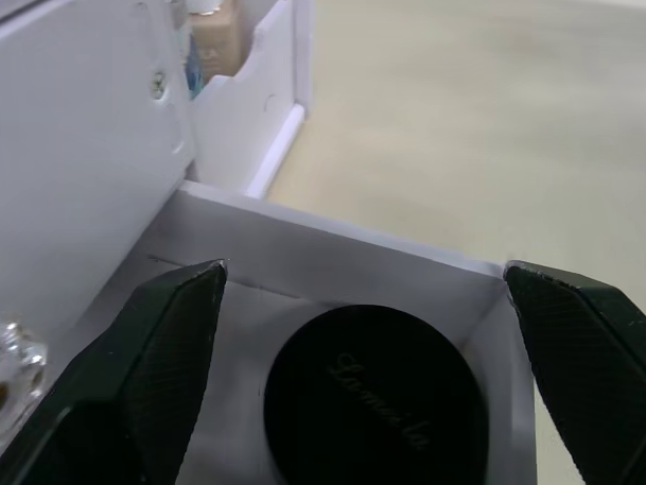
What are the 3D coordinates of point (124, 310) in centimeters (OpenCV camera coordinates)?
(-3.1, 1.1, 6.5)

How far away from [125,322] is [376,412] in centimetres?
5.1

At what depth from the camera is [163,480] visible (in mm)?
62

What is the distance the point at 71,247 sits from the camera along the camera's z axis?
8.3cm

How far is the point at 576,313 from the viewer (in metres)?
0.07

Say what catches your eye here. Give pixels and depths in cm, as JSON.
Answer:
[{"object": "black compact", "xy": [376, 412], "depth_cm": 8.4}]

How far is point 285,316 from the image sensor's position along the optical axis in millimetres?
138

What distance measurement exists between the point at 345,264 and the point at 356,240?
0.01 meters

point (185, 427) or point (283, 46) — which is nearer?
point (185, 427)

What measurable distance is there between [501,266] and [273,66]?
0.14m

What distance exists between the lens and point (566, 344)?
71 mm

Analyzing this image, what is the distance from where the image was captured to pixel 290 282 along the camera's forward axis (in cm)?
12.8

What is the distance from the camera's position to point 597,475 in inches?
2.43

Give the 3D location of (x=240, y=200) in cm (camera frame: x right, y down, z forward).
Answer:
(-2.4, -1.3, 12.3)

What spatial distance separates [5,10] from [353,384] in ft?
0.29

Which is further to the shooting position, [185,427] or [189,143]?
[189,143]

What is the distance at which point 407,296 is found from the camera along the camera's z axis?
4.07 inches

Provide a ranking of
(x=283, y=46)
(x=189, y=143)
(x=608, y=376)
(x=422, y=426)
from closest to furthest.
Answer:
(x=608, y=376)
(x=422, y=426)
(x=189, y=143)
(x=283, y=46)
